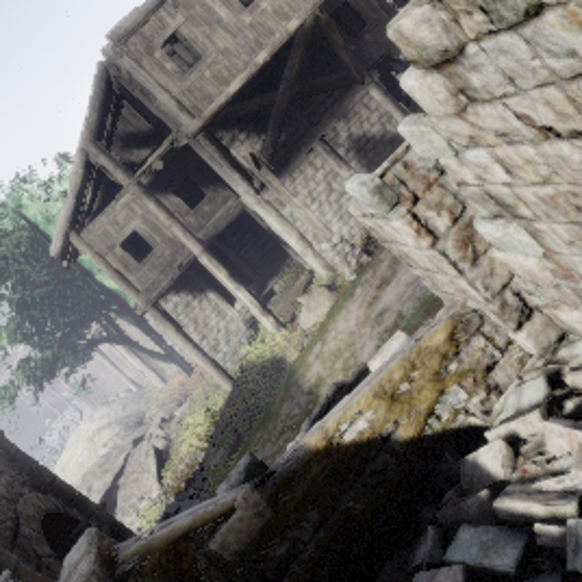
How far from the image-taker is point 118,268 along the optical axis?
22640mm

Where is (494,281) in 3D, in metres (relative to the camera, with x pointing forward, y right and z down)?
(7.08, 2.09, -0.13)

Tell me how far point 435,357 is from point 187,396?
26589 millimetres

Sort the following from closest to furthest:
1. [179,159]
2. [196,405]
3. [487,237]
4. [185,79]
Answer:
[487,237] < [185,79] < [179,159] < [196,405]

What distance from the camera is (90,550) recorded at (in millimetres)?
6960

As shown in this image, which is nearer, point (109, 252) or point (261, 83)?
point (261, 83)

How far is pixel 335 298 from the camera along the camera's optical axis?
63.7 feet

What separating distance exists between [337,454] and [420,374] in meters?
1.18

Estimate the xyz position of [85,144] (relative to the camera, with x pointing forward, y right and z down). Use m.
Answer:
(19.36, -5.74, -4.19)

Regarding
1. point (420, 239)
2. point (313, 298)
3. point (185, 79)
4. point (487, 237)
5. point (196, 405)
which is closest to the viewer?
point (487, 237)

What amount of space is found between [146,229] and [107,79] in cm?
517

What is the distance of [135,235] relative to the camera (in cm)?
2715

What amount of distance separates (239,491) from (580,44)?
5.31 meters

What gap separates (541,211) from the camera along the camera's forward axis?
526cm

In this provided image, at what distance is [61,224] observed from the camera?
71.9 feet

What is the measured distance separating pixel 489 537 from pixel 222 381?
60.2ft

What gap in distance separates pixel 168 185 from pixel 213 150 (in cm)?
436

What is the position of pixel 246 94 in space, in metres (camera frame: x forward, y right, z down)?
(20.02, -1.30, -5.86)

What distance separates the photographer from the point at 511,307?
23.5ft

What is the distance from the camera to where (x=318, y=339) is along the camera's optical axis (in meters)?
17.9

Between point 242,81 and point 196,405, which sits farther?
point 196,405

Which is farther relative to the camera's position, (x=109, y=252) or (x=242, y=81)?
(x=109, y=252)

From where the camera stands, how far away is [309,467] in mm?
7087
